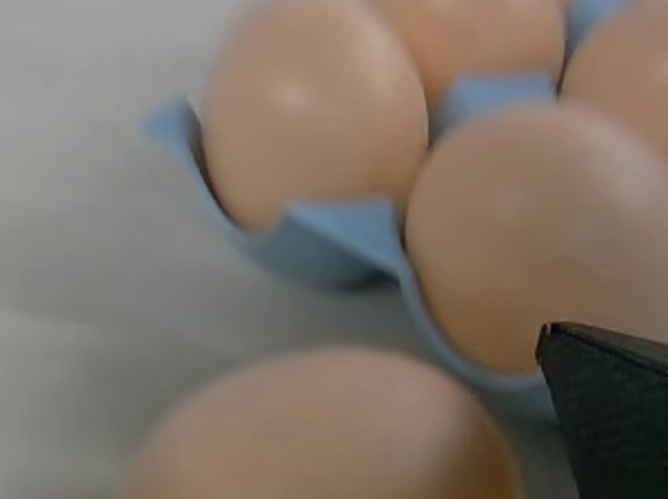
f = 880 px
### Where along the depth axis is the point at x=564, y=80, counting from the camera? Round it.
17 centimetres or so.

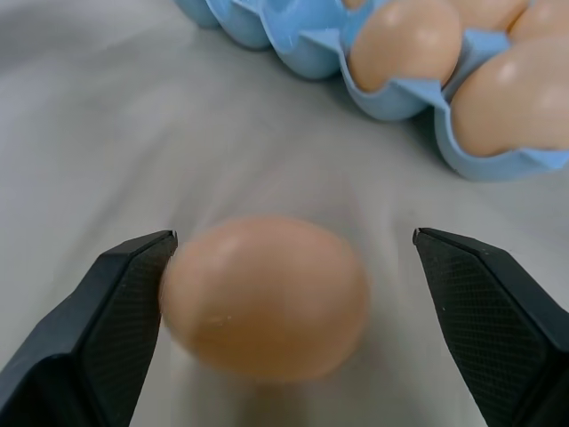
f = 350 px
### Where along the depth axis is the egg at x=265, y=298, counting from the camera? Round it.
8 centimetres or so.

